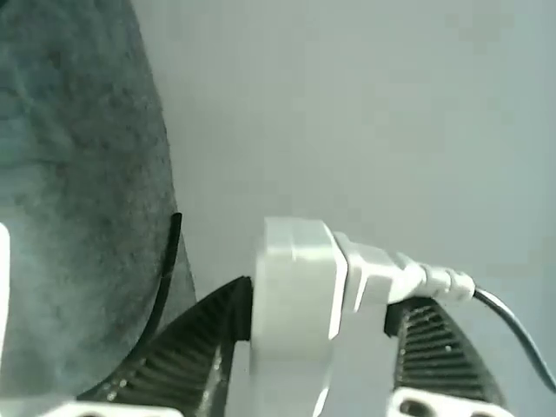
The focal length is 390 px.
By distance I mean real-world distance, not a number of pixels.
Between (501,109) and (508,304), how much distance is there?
12.0cm

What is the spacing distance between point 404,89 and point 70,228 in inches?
6.16

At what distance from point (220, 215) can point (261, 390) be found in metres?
0.132

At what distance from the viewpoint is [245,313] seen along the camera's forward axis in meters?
0.109

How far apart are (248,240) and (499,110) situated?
0.148 m

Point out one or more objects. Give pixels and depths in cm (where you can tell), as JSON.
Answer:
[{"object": "black cord", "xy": [519, 331]}, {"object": "white held plug", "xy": [295, 295], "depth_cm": 9.1}]

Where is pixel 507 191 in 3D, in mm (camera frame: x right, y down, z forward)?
(118, -9, 211)

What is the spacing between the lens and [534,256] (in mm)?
225

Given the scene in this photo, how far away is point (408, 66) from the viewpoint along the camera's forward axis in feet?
0.615

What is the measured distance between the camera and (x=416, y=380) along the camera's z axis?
83mm

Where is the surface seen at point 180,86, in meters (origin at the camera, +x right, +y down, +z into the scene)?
(-0.053, -0.061, 0.194)

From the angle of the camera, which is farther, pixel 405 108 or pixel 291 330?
pixel 405 108

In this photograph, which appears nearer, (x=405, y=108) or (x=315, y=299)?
(x=315, y=299)

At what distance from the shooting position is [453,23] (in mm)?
179

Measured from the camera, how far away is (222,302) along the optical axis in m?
0.107

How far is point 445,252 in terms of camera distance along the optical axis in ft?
0.743

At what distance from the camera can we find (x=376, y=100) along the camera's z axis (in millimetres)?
194

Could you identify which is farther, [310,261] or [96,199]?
[96,199]
